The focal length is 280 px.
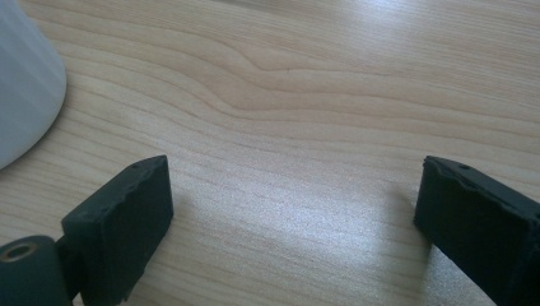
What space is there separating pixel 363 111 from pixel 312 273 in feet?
0.233

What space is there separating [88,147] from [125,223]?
2.72 inches

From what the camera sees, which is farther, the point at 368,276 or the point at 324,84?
the point at 324,84

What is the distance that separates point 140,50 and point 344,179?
0.386 feet

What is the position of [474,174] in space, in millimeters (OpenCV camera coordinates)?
(54, 6, 73)

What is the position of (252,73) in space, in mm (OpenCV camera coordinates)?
(-8, -38, 132)

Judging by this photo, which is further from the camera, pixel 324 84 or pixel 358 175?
pixel 324 84

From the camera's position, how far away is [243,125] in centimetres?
11.9

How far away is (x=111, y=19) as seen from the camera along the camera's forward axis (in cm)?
15.1

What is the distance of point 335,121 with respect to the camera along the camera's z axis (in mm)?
120

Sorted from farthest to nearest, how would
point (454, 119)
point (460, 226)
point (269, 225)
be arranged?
point (454, 119), point (269, 225), point (460, 226)

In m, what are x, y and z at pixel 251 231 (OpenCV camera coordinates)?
(-0.006, 0.028, 0.098)

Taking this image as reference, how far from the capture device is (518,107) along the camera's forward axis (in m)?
0.123

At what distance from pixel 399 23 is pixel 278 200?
119 millimetres

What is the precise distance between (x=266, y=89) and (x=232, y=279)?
0.264 ft

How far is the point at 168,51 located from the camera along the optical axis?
139mm

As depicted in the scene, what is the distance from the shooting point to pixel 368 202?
103 mm

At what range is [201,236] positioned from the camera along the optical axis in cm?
9.7

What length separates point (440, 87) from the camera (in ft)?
0.421

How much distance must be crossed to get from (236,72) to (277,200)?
0.066m

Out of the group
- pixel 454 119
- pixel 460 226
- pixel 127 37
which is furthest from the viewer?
pixel 127 37

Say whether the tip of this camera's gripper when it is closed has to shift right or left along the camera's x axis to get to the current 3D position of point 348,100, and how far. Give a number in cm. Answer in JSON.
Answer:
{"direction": "right", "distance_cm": 2.7}

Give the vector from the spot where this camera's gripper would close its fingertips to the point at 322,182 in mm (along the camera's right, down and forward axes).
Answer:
(12, 5, -6)

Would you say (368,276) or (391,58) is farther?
(391,58)

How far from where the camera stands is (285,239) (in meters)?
0.097

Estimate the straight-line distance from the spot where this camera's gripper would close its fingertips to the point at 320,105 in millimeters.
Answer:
33

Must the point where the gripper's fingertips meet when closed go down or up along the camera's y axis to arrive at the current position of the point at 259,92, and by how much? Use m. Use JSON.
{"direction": "up", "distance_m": 0.034}
